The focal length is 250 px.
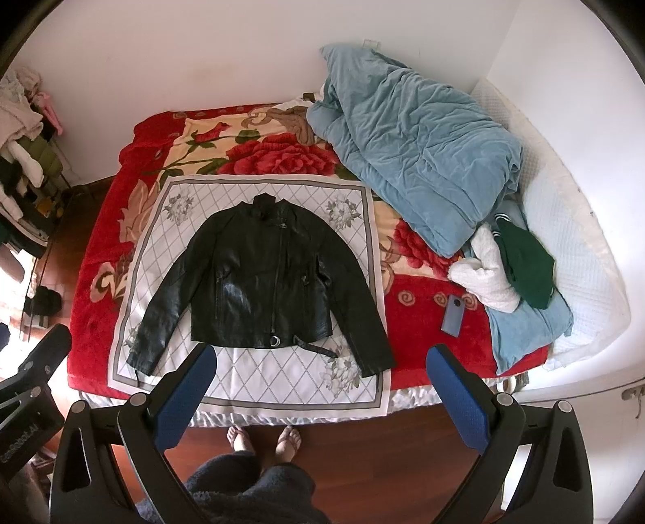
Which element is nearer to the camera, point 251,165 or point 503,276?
point 503,276

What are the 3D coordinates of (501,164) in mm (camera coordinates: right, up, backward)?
(638, 358, -680)

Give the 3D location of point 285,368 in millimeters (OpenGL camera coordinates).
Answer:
(-98, -279, -611)

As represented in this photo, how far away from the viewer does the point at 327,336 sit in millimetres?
658

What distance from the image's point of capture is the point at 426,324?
28.92 inches

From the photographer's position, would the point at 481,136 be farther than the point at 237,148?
No

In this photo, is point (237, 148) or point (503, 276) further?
point (237, 148)

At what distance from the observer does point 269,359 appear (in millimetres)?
616

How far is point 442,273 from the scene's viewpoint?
828mm

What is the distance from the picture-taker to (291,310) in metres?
0.68

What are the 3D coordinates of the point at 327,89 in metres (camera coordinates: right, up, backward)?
(0.021, 0.799, -0.960)

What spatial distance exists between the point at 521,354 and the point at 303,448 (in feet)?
3.18

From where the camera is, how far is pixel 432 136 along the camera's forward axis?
80.2cm

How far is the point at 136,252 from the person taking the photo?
70.9cm

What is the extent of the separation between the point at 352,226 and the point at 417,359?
487 millimetres

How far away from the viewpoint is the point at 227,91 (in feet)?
3.53

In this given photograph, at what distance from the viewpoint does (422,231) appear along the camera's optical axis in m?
0.88

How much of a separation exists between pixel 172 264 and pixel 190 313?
0.19 metres

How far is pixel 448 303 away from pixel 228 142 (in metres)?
1.13

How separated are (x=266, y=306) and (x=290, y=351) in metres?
0.14

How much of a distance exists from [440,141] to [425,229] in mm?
352
